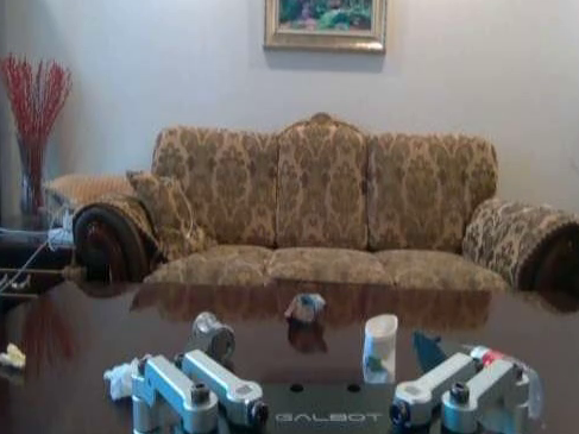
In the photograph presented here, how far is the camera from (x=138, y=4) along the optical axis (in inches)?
97.53

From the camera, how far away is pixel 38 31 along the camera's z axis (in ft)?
8.231

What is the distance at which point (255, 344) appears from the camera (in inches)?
33.44

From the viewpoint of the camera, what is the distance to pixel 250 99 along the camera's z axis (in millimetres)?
2505

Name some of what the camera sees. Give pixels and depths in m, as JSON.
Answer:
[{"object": "sofa", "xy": [322, 201], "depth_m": 2.207}]

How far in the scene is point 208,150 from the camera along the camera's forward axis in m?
2.253

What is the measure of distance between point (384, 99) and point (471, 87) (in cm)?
55.7

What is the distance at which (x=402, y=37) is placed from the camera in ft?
8.030

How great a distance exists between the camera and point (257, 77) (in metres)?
2.495

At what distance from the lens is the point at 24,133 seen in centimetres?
237.0

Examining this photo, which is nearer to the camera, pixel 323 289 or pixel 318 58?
pixel 323 289

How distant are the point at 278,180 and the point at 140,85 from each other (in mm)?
1057

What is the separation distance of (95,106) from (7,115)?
603mm

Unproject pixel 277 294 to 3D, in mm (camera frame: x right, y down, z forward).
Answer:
(-36, 176, 1185)

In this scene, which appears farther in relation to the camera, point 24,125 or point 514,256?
point 24,125

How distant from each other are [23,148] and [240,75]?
137.4cm

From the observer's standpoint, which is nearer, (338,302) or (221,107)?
(338,302)

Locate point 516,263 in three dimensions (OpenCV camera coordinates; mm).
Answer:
(961, 147, 1610)
